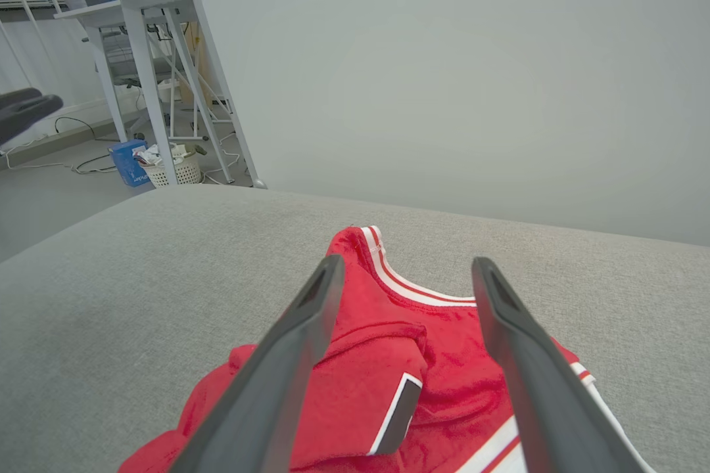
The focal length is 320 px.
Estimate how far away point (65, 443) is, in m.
0.218
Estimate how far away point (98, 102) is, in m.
2.419
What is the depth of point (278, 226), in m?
0.428
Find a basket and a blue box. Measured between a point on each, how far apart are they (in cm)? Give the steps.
Basket: pixel (188, 171), depth: about 144.4 cm
Blue box: pixel (132, 173), depth: about 153.4 cm
Difference in the image plane: about 34.1 cm
Depth difference = 153.4 - 144.4 = 9.0 cm
Distance = sqrt(difference in the image plane^2 + depth difference^2) = sqrt(34.1^2 + 9.0^2) = 35.3 cm
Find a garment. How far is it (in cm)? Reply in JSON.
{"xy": [407, 411], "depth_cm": 17.7}
